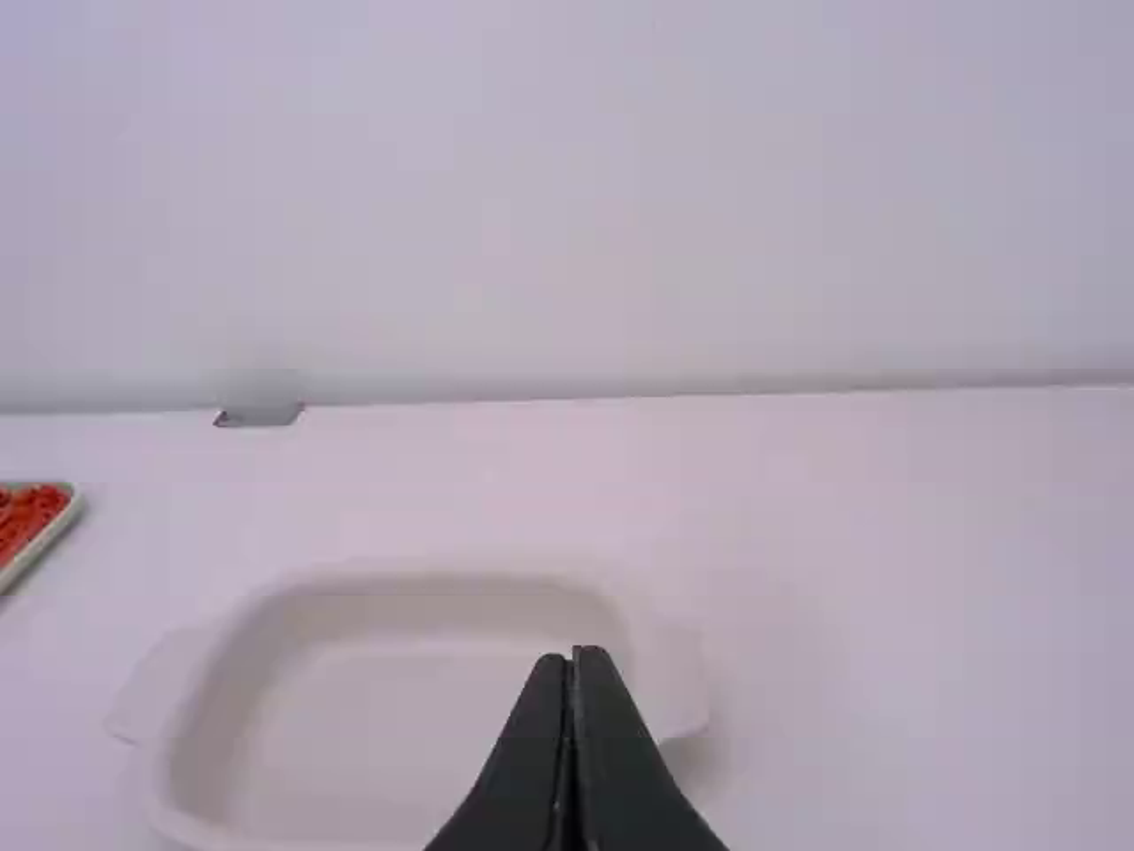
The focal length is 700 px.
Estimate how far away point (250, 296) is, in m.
0.559
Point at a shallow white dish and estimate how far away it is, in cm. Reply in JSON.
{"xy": [332, 717], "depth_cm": 31.7}
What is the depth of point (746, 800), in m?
0.279
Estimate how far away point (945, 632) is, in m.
0.353
